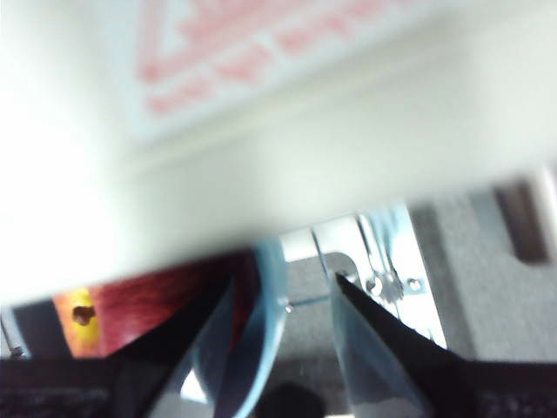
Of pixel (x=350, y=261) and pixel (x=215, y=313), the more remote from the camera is pixel (x=350, y=261).
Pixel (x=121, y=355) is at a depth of 0.080 m.
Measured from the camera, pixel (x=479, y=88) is 0.040 m away.
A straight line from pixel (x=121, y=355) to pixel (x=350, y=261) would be 0.182 m long.
